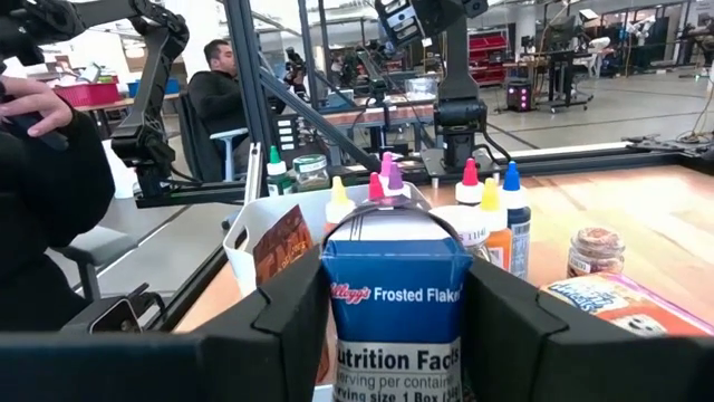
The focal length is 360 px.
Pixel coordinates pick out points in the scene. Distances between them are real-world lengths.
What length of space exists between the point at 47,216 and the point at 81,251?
0.774 ft

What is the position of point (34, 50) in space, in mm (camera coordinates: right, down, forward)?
(-472, -217, 530)

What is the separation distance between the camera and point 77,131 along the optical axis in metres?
0.524

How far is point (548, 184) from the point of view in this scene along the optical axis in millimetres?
598

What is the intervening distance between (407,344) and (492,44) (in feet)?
20.443

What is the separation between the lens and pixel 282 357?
61mm

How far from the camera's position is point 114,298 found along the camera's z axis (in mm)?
299

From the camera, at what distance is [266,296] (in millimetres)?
71

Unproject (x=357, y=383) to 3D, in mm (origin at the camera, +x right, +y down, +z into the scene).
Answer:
(1, 44, 85)

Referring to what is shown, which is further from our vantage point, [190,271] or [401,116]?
[190,271]

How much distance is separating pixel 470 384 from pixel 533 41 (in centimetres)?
619.8

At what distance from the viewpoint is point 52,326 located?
531 mm

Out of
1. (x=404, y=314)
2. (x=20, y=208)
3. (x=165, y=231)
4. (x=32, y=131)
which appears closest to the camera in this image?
(x=404, y=314)

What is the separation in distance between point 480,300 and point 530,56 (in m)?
6.139

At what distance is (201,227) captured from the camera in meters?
2.877

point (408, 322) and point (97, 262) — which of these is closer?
point (408, 322)

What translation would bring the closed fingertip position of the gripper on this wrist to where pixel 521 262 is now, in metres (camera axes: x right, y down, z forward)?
(0.145, 0.042, 0.227)

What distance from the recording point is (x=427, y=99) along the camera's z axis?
2.038 m

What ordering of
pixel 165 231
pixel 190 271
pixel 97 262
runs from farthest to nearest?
pixel 165 231 → pixel 190 271 → pixel 97 262

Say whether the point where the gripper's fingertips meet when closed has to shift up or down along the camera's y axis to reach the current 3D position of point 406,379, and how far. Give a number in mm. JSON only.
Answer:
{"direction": "down", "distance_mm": 23}

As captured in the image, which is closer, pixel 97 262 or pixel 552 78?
pixel 97 262

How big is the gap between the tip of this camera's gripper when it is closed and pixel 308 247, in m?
0.166

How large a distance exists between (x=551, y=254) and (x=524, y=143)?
12.908 ft

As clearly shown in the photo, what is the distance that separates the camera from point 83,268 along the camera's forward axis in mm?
780

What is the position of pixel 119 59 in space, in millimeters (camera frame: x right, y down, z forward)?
(-2759, -1627, 4219)

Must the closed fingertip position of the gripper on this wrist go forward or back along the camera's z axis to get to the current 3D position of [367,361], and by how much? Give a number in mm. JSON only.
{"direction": "back", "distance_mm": 24}

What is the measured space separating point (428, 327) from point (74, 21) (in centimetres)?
72.2
